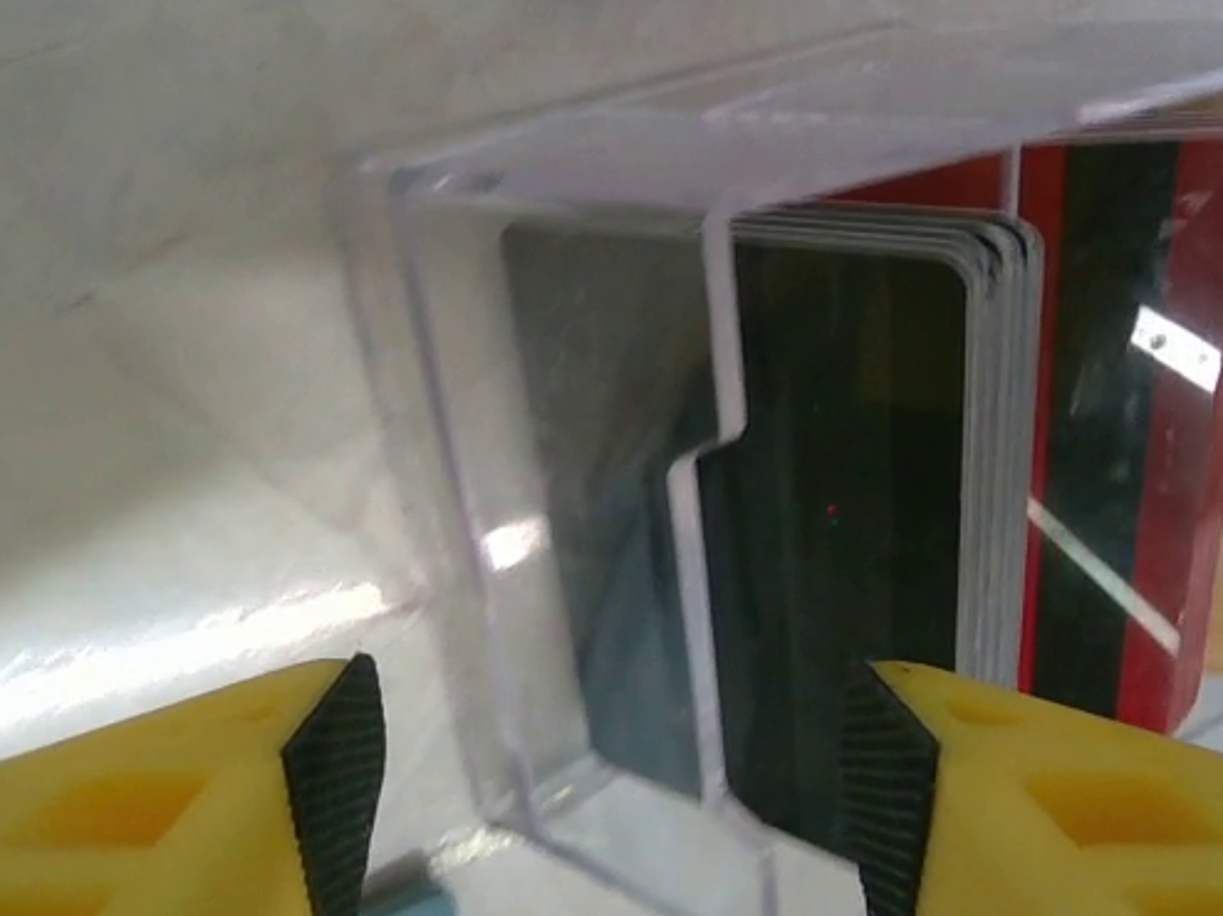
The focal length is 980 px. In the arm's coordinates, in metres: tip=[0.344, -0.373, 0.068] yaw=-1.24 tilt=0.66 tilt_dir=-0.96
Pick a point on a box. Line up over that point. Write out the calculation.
Box: pixel (570, 491)
Spot straight below the gripper: (405, 536)
Error right in the image ≈ 0.022 m
Error up in the image ≈ 0.003 m
Image right, in the arm's axes = (cos(yaw), sin(yaw)) = (cos(-1.24), sin(-1.24)) = (0.325, -0.946)
Image up, in the arm's axes = (-sin(yaw), cos(yaw)) = (0.946, 0.325)
Move = error right * image right + error up * image up = 0.022 * (0.325, -0.946) + 0.003 * (0.946, 0.325) = (0.010, -0.020) m
Target = tip + move = (0.344, -0.373) + (0.010, -0.020) = (0.354, -0.393) m
Length of the move = sqrt(0.010^2 + (-0.020)^2) = 0.022 m
Already lined up (within 0.02 m)? 0.022 >= 0.02, so no
